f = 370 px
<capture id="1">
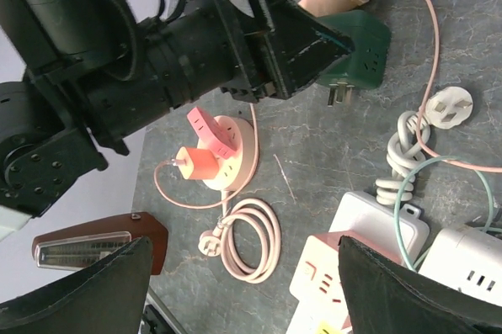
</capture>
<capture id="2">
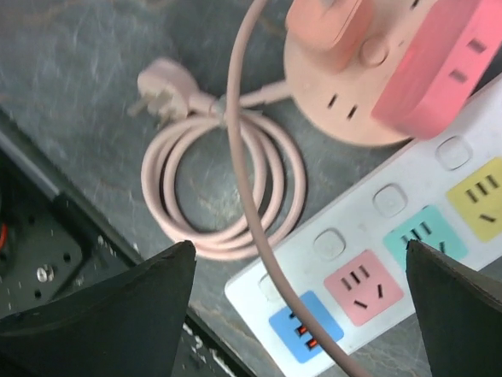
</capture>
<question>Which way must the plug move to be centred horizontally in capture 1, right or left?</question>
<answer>left</answer>
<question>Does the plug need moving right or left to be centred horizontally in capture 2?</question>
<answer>right</answer>
